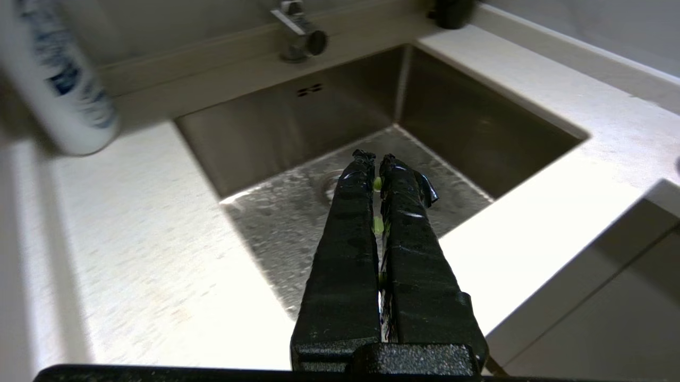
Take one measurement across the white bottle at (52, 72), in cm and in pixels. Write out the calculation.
True span ≈ 8.5 cm
Edge pixels: (19, 93), (85, 54)
Apparent span = √((85 - 19)² + (93 - 54)²) = 77 px
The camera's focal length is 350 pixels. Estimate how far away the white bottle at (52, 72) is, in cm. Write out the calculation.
Depth = focal length × true span / apparent span = 350 × 8.5 / 77 = 38.6 cm
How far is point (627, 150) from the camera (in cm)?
48.4
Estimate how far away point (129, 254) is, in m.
0.350
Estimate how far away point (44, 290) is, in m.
0.294
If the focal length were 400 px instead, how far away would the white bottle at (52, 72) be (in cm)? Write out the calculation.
Depth = focal length × true span / apparent span = 400 × 8.5 / 77 = 44.2 cm
